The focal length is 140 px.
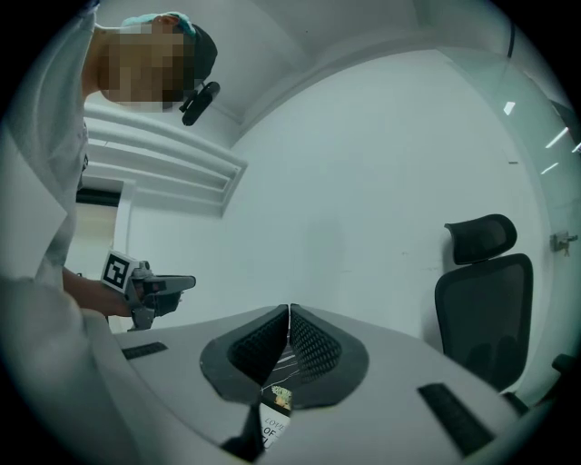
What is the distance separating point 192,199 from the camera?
4.048 ft

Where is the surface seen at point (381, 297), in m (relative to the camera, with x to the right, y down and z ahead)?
(0.423, 0.288, 0.542)

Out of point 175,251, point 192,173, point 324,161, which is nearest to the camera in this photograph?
point 324,161

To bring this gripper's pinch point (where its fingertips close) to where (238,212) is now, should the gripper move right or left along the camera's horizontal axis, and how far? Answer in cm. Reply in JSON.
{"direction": "left", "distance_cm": 49.6}

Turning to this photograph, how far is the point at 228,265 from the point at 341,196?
3.927 feet

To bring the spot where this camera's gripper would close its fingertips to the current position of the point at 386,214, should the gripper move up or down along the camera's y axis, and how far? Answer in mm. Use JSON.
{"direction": "up", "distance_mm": 151}

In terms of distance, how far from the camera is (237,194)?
1297 mm

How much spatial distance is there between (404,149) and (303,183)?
0.60 meters

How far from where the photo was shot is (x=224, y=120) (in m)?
1.48

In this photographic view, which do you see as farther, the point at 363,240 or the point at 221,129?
the point at 221,129

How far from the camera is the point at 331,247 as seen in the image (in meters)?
0.71

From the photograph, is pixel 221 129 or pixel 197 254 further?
pixel 221 129

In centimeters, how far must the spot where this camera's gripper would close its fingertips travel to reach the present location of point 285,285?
81.1

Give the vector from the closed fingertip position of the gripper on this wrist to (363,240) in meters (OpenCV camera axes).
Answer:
(0.358, -0.031, 0.512)

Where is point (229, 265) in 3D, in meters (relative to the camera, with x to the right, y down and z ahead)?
(-0.614, 0.297, 1.284)

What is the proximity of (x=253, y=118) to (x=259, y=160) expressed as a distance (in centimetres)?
102.0

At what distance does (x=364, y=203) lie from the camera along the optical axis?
62.5 centimetres

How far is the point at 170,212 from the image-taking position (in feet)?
3.42

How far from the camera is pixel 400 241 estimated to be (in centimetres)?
51.7

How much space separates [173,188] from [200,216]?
0.40m

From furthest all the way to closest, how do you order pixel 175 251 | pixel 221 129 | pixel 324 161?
pixel 221 129, pixel 175 251, pixel 324 161

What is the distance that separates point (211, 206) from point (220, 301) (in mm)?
1022

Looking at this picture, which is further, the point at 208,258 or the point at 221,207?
the point at 221,207

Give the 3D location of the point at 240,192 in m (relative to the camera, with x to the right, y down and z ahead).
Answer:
(-0.499, -0.420, 1.270)

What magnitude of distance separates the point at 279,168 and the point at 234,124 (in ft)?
4.84

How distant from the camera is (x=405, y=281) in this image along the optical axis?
489 millimetres

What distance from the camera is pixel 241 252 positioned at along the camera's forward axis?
1167mm
